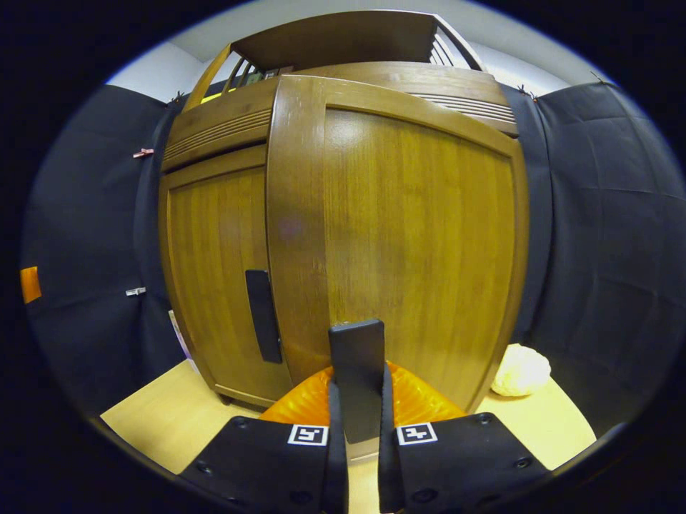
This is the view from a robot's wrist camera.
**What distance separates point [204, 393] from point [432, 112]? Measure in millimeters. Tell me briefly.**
Going straight from point [204, 393] to point [432, 112] covers 671 millimeters.

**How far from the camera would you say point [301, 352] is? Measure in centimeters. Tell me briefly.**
Seen from the camera, point [301, 352] lies at a depth of 12.6 centimeters.

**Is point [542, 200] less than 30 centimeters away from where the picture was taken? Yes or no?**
No.

